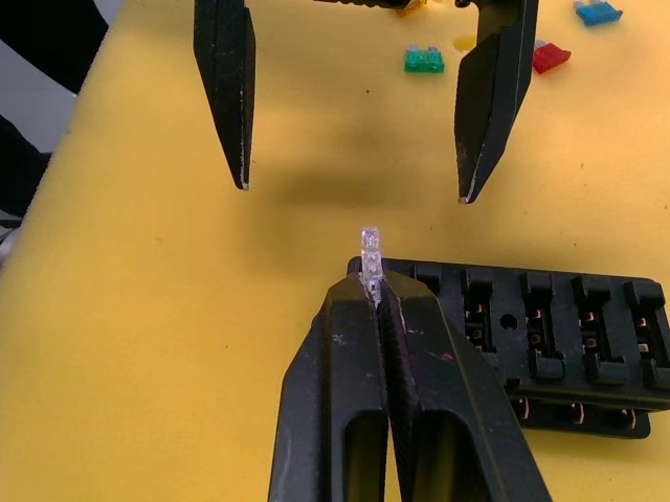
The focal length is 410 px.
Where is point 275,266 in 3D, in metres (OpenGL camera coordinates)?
(-0.021, -0.006, -0.149)

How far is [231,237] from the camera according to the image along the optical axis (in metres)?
0.154

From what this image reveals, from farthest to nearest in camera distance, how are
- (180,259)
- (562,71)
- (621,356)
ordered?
(562,71) > (180,259) > (621,356)

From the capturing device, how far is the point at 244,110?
12.4 cm

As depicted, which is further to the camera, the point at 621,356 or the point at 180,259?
the point at 180,259

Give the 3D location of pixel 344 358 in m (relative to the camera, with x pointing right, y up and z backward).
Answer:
(0.002, -0.017, -0.064)

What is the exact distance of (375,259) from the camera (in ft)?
0.331

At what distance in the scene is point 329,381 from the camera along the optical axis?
61 millimetres

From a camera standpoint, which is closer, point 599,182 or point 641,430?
point 641,430

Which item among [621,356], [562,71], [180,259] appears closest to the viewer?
[621,356]

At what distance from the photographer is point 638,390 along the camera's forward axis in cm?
11.1

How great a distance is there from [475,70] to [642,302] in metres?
0.086

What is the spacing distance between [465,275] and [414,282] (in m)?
0.047

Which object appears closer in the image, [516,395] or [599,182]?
[516,395]

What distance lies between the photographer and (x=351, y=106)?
0.190m

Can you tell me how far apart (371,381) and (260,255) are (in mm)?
97

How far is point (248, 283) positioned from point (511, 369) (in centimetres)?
8.9

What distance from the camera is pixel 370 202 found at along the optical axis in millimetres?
159

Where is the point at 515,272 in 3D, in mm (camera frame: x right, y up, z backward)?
(59, -7, -132)

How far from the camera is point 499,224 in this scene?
0.156 metres

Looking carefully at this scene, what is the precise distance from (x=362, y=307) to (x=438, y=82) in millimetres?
163

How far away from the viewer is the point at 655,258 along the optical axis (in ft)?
0.480
